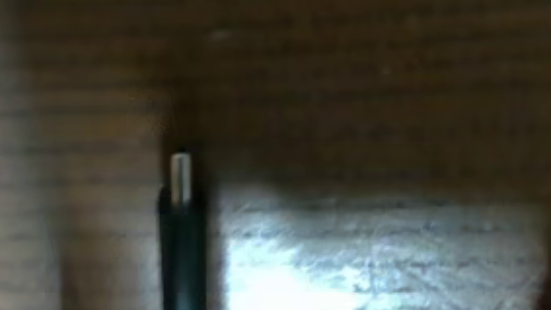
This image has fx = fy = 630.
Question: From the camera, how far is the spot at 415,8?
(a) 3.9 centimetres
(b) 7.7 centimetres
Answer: b

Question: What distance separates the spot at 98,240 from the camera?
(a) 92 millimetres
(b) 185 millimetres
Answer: a

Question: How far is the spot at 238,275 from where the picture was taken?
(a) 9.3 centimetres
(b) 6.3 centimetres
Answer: a

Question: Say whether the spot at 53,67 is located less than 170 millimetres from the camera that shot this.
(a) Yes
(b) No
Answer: a

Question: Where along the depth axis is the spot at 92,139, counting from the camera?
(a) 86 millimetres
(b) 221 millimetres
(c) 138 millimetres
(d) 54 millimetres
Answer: a

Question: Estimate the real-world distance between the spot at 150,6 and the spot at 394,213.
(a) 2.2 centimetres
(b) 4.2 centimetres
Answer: b

